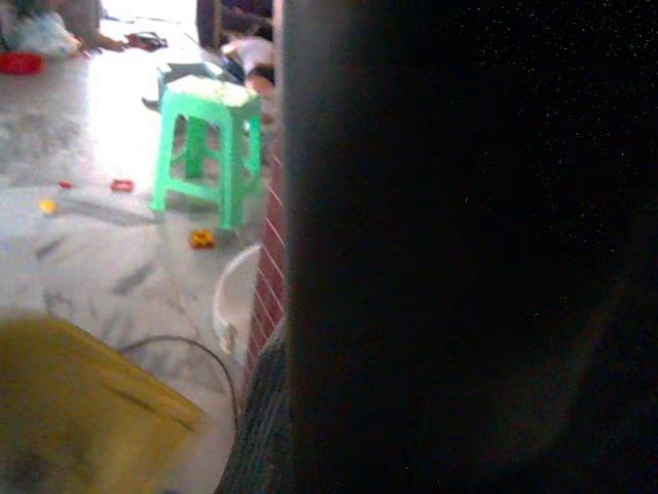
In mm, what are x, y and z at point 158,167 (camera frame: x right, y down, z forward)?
(-519, -225, 1266)

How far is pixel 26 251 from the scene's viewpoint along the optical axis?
1.09 meters

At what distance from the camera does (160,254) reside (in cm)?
119.3

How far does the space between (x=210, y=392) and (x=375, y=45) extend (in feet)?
3.05

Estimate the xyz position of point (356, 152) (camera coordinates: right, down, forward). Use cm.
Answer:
(0.3, -1.1, 5.2)

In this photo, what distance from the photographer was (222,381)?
90.3 centimetres

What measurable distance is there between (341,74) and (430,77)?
1.0 cm

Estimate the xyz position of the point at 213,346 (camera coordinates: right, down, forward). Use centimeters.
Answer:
(-27.1, 24.1, 96.9)

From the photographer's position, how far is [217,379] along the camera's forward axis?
35.63 inches

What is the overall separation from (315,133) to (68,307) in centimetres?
111.9

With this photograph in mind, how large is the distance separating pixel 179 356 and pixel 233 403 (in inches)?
6.68

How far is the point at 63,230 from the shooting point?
1189 mm

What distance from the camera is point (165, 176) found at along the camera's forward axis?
4.208 ft

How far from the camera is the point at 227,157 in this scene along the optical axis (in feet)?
4.00

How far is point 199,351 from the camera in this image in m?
0.95

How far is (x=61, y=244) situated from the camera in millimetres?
1141
